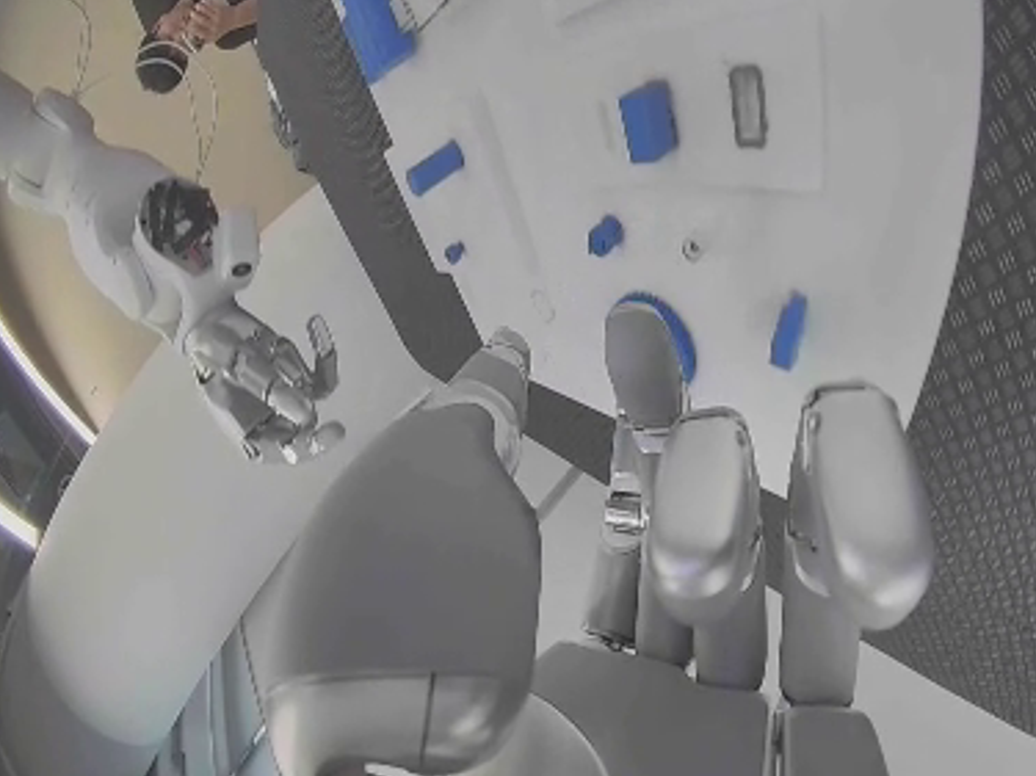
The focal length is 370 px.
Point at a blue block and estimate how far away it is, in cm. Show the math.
Position in the image: (647, 114)
Opposite edges: (643, 85), (655, 162)
Size in the image = √((655 − 643)² + (162 − 85)²) = 78 px
Real size ≈ 2.3 cm
Depth = focal length × real size / size in the image = 370 × 2.3 / 78 = 10.9 cm
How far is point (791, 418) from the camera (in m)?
0.184
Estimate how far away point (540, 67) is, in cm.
14.6
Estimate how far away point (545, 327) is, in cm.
30.4
